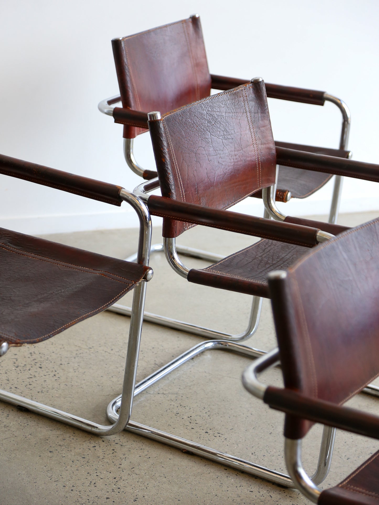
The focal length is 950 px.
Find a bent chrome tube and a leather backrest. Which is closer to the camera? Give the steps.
Bent chrome tube: at (342, 146), depth ≈ 303.2 cm
Leather backrest: at (214, 150), depth ≈ 239.2 cm
Depths: 239.2 < 303.2
Closer to the camera: leather backrest
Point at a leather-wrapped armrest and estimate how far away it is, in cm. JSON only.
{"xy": [233, 221], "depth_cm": 212.9}
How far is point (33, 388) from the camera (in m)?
2.595
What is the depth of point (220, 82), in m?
3.159
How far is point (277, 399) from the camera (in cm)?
160.9
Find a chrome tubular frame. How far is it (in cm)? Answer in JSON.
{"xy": [205, 449], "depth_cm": 235.9}
